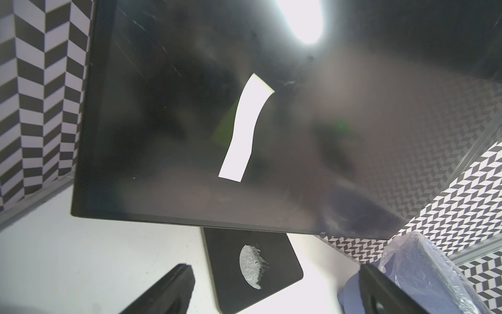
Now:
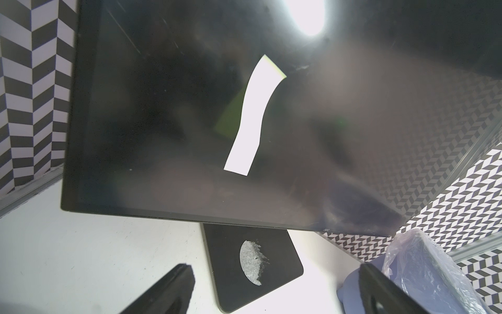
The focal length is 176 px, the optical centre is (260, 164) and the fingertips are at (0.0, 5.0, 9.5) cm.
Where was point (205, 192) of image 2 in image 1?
[202, 198]
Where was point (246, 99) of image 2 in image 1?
[237, 113]
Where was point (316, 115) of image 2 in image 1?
[317, 120]
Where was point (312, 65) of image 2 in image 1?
[298, 80]
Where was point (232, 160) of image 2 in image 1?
[226, 168]
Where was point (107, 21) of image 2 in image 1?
[115, 51]
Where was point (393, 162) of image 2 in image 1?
[392, 165]
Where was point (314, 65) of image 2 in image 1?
[300, 79]
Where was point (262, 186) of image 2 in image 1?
[259, 191]
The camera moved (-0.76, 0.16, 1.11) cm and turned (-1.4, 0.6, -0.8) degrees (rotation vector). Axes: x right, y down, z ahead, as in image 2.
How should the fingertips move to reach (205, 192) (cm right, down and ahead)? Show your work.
Match in image 1: (202, 198)
Lens distortion: small
Corrected for the turn = (202, 198) rotated by (1.4, -0.6, 0.8) degrees = (200, 193)
Parallax in x = 200 − 205 = -5 px, too small to triangulate
Depth ≈ 16.0 cm
Right of the camera ≈ -5.1 cm
Down from the camera ≈ 2.4 cm
From the fingertips = (right, down, depth) − fingertips = (-5.1, 2.4, 16.0) − (0.0, 5.0, 9.5) = (-5.1, -2.6, 6.5) cm
Would closing now pinch that exact spot? no
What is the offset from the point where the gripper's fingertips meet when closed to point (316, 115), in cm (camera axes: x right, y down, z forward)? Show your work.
Match in image 1: (317, 120)
Lens distortion: small
Corrected for the turn = (317, 120) rotated by (1.4, -0.6, 0.8) degrees = (316, 116)
Parallax in y = 116 − 115 = 1 px, too small to triangulate
Depth ≈ 15.8 cm
Right of the camera ≈ 5.0 cm
Down from the camera ≈ -4.1 cm
From the fingertips = (right, down, depth) − fingertips = (5.0, -4.1, 15.8) − (0.0, 5.0, 9.5) = (5.0, -9.1, 6.3) cm
Would closing now pinch that exact spot? no
